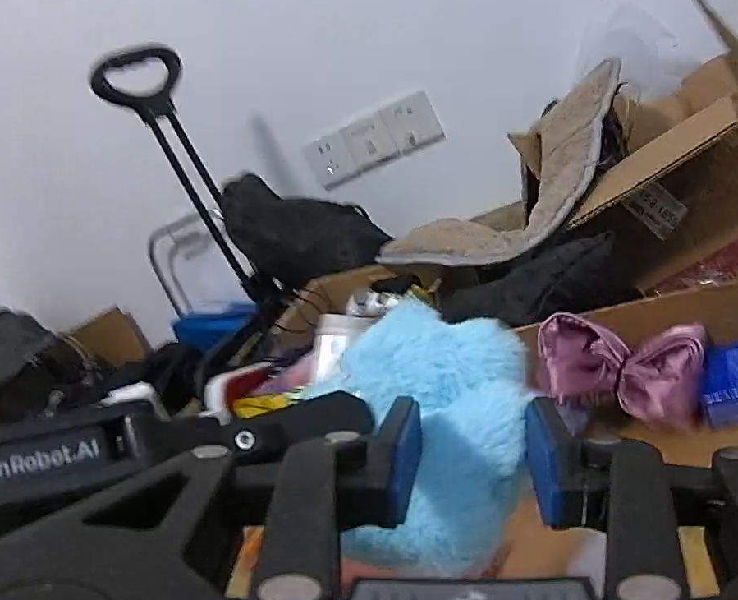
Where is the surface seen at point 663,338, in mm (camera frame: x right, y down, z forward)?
(179, 25, 343)

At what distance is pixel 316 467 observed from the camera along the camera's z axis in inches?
3.61

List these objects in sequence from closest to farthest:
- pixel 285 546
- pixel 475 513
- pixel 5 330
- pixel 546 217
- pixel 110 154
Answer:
pixel 285 546, pixel 475 513, pixel 546 217, pixel 110 154, pixel 5 330

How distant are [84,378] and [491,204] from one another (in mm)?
1126

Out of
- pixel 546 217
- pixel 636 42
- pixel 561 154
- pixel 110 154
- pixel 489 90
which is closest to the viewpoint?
pixel 546 217

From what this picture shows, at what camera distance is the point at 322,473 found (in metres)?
0.09

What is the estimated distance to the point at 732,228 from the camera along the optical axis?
1.523 ft

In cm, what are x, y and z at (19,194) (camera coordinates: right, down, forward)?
(-98.2, -27.1, 147.8)

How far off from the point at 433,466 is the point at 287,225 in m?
0.78

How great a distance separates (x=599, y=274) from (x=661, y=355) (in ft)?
0.32

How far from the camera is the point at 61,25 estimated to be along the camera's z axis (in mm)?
1177

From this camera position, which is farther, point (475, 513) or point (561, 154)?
point (561, 154)

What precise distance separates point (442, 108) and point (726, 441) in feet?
2.46

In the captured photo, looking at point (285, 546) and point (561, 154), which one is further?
point (561, 154)

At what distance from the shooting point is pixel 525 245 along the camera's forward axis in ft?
1.59

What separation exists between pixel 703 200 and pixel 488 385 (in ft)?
1.44

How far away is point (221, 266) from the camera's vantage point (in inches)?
50.56

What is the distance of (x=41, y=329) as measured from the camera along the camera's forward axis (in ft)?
4.91

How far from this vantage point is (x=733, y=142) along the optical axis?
1.460 ft

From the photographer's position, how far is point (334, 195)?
1.10m

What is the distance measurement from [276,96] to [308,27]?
14.3cm

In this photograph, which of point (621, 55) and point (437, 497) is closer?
point (437, 497)

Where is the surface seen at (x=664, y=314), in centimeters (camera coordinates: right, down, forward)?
(18.7, 1.1, 35.7)
